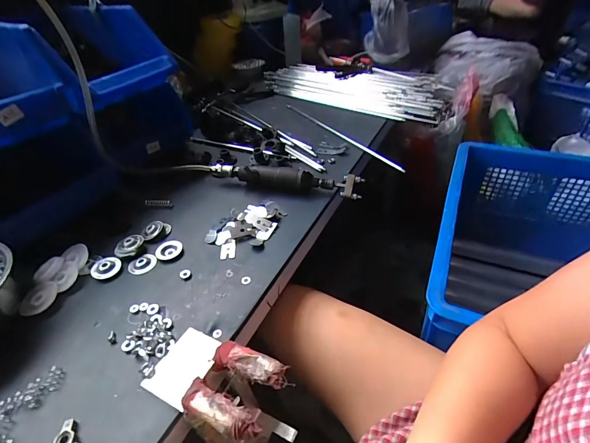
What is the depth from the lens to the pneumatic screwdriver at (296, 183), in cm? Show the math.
Edges: (209, 169), (354, 186)
True size across the view ~ 26.3 cm
Size in the image = sqrt((354 - 209)**2 + (186 - 169)**2) = 146 px
Focal length ~ 330 px
Depth = focal length * true size / size in the image = 330 * 26.3 / 146 = 59.4 cm
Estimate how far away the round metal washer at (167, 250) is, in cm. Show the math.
Edges: (155, 256), (182, 244)
True size across the view ~ 4.5 cm
Size in the image = sqrt((182 - 155)**2 + (256 - 244)**2) = 30 px
Depth = focal length * true size / size in the image = 330 * 4.5 / 30 = 49.5 cm
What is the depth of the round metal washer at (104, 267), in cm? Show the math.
Edges: (90, 275), (121, 261)
True size across the view ~ 4.8 cm
Size in the image = sqrt((121 - 90)**2 + (275 - 261)**2) = 34 px
Depth = focal length * true size / size in the image = 330 * 4.8 / 34 = 46.6 cm
